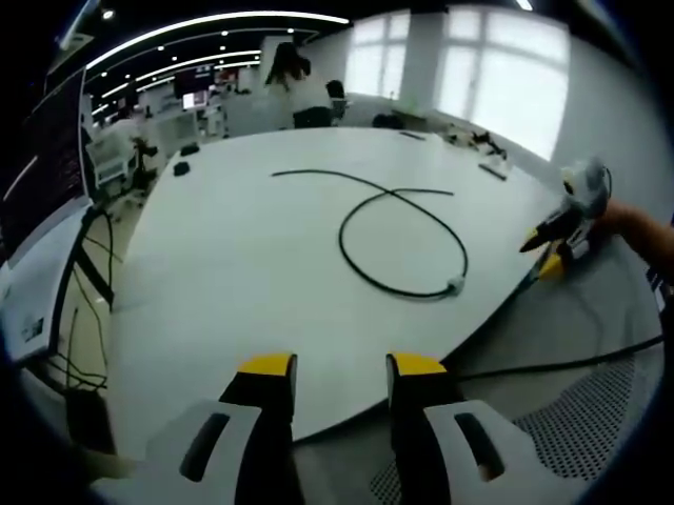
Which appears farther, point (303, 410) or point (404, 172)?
point (404, 172)

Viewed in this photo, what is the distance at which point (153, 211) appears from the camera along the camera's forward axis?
40.9 cm

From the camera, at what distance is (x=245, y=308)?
26.4 cm

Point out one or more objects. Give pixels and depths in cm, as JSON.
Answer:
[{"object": "gland", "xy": [455, 285], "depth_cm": 30.3}]

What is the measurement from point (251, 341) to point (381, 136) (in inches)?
45.93

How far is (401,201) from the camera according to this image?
0.51 meters

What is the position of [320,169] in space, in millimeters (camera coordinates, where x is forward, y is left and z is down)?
(609, 57, -247)

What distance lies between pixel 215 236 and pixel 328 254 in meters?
0.21

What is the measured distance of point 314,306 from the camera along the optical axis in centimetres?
27.9

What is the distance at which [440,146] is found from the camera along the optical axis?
113.3 centimetres

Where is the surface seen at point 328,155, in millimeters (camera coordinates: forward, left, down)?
(716, 43, -347)

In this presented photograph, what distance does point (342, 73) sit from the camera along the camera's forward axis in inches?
124.61

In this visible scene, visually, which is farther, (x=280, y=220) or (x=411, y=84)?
(x=411, y=84)

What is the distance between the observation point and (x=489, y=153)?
48.50 inches

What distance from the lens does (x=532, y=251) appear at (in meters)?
0.43

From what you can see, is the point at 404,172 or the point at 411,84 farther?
the point at 411,84

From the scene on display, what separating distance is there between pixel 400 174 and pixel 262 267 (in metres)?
0.53

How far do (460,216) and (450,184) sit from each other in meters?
0.21
